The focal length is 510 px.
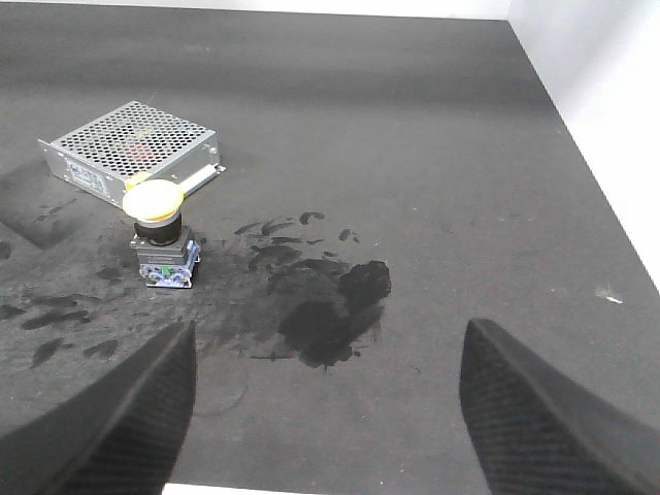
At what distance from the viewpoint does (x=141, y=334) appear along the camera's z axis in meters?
0.35

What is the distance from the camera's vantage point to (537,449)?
8.5 cm

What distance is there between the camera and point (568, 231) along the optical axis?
1.425 feet

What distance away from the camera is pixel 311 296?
1.232 feet

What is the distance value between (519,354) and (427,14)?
0.82m

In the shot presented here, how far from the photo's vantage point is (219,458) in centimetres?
28.7

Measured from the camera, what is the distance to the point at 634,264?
406 mm

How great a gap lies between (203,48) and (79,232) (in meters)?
0.39

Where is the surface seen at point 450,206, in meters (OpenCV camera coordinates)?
(0.108, -0.021, 0.458)

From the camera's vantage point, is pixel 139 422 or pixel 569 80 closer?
pixel 139 422

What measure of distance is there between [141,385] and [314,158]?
436mm

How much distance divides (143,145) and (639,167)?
1.370ft

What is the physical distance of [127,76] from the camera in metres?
0.64

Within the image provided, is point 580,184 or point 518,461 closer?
point 518,461

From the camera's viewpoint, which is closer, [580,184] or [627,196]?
[627,196]

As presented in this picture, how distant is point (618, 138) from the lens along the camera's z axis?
1.505 feet

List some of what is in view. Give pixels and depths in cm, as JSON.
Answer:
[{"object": "dark stain", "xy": [330, 310], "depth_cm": 36.6}]

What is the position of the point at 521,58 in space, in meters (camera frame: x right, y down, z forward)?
(0.261, -0.235, 0.702)
